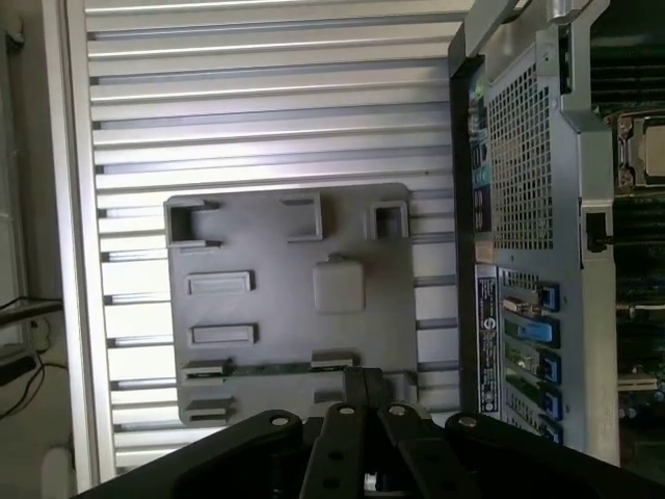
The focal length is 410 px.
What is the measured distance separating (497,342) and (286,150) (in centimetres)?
25.2

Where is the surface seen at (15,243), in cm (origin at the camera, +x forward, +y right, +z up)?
(108.4, -84.9, 2.8)

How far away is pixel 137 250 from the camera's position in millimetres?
372

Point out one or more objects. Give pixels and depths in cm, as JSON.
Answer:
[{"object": "white sticker", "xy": [485, 301], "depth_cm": 35.4}, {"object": "grey holder tray", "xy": [282, 222], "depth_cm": 36.3}]

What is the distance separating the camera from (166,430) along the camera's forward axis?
37.5 centimetres

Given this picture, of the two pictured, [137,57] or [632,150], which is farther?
[137,57]

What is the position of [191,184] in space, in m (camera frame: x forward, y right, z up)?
(0.371, -0.127, 0.063)

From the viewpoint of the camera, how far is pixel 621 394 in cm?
35.3

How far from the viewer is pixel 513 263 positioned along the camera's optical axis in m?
0.28

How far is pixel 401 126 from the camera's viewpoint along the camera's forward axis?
1.214ft

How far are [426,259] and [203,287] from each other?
0.658 feet

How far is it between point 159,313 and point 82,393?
103 mm

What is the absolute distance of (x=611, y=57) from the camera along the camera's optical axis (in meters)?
0.35

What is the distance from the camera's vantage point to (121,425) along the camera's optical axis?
0.38m

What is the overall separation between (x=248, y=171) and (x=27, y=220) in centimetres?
114.9

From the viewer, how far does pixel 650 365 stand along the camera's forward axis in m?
0.35

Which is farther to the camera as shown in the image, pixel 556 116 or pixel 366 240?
pixel 366 240

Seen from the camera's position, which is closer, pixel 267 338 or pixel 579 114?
pixel 579 114
